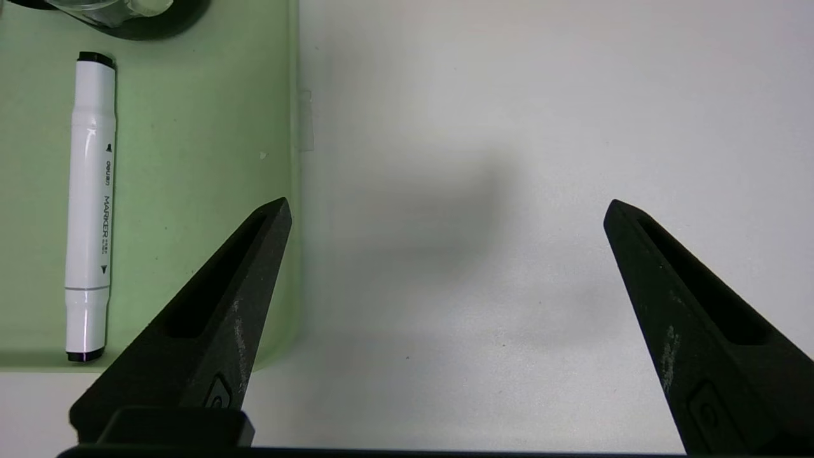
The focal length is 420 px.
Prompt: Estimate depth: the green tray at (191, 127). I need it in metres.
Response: It's about 0.210 m away.

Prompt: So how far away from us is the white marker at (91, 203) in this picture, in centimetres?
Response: Roughly 20.0 cm from the viewpoint.

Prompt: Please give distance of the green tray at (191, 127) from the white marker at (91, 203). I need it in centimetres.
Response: Close to 6.0 cm.

